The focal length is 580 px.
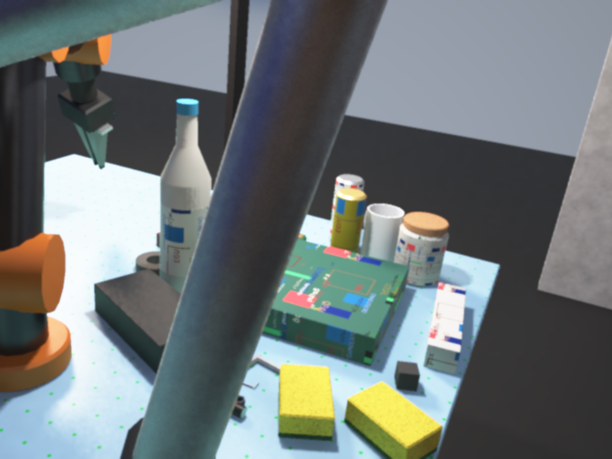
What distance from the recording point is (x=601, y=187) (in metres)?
2.296

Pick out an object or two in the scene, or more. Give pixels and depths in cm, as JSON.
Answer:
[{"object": "sponge", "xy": [305, 402], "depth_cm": 65.6}, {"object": "box", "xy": [445, 329], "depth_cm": 82.8}, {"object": "jar", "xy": [422, 247], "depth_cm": 98.3}]

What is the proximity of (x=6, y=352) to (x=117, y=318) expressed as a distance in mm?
150

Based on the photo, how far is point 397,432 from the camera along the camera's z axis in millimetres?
626

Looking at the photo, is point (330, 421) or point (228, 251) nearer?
point (228, 251)

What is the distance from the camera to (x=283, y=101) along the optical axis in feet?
0.908

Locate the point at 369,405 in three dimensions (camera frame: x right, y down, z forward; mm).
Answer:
(72, 200, 660)

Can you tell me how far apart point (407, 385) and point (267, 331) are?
0.688ft

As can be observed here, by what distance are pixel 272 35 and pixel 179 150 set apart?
57.4 cm

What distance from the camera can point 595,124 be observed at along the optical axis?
223.4 cm

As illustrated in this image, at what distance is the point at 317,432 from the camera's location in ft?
2.117

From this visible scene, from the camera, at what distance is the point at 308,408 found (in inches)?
25.52

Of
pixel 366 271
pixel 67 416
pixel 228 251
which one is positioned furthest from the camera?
pixel 366 271

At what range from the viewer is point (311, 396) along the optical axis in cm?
66.8

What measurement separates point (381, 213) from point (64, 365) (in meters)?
0.631

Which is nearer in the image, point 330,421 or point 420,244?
point 330,421

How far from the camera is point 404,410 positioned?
66.0cm

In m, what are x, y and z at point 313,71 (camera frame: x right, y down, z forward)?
(0.004, -0.074, 0.271)
